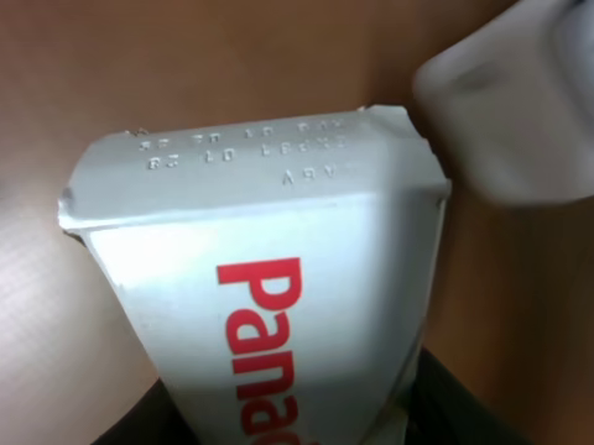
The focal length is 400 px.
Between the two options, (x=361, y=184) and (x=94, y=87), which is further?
(x=94, y=87)

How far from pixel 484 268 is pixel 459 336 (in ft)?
0.141

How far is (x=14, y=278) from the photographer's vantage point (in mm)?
197

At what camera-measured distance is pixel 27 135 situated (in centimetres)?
18.9

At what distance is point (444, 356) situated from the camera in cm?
23.9

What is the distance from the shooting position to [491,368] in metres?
0.083

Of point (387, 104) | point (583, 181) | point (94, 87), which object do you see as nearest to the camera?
point (583, 181)

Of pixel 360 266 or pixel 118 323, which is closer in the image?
pixel 360 266

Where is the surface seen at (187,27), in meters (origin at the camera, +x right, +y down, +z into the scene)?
(-0.053, -0.095, 0.194)

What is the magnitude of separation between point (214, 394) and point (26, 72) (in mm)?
190

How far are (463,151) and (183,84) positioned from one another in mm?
147

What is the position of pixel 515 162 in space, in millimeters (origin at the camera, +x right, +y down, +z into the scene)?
(101, -28, 186)

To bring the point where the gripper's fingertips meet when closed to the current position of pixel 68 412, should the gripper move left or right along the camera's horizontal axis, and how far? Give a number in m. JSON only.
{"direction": "left", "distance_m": 0.034}

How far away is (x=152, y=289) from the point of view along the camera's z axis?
2.44 inches

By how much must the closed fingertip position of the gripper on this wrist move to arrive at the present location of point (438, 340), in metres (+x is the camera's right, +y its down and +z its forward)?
(0.085, 0.035, 0.142)

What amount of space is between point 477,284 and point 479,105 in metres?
0.108

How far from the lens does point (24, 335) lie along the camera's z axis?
0.660ft

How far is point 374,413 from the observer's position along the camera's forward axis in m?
0.078

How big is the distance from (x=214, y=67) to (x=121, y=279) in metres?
0.163

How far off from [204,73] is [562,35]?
0.505 feet

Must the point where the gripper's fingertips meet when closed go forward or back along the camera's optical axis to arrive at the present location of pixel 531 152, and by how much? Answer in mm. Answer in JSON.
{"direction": "forward", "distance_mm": 83}

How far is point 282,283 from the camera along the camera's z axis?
0.064 metres

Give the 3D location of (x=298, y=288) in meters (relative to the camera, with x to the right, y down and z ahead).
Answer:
(0.000, 0.011, 0.065)

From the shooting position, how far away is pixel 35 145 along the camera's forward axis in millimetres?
191

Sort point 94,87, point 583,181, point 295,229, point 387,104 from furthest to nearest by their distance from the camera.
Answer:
point 387,104
point 94,87
point 583,181
point 295,229

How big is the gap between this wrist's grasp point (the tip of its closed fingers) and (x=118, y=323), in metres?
0.147
